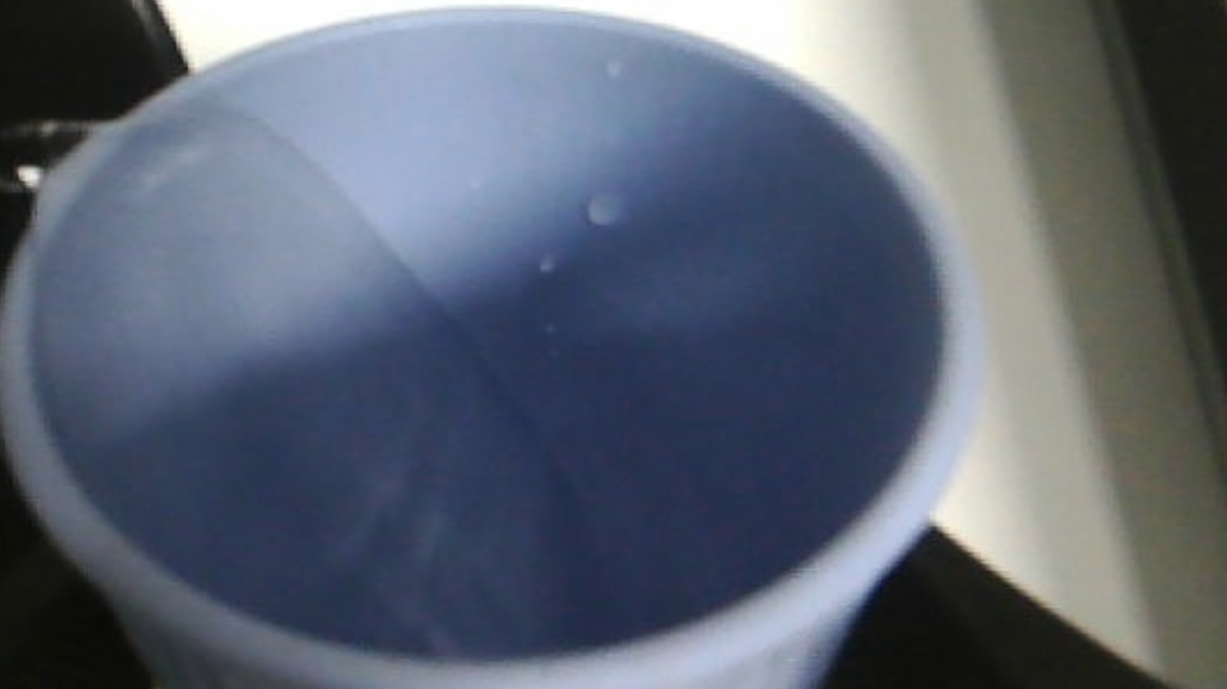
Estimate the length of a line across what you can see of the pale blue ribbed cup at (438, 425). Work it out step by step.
Physical size ~ 6.9 cm
Edge pixels: (3, 425), (966, 425)
Size in pixels = 966 - 3 = 963 px
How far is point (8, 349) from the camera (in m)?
0.08
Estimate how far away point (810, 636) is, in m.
0.08
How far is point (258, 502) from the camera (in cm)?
12.6
